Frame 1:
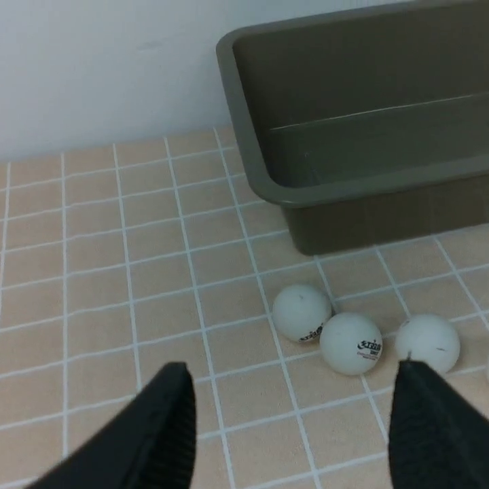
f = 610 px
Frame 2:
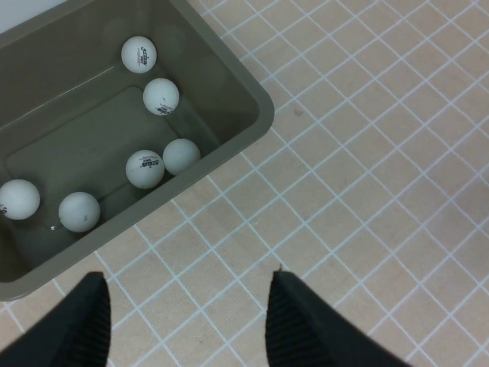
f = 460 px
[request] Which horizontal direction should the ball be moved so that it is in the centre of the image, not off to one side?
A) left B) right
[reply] B
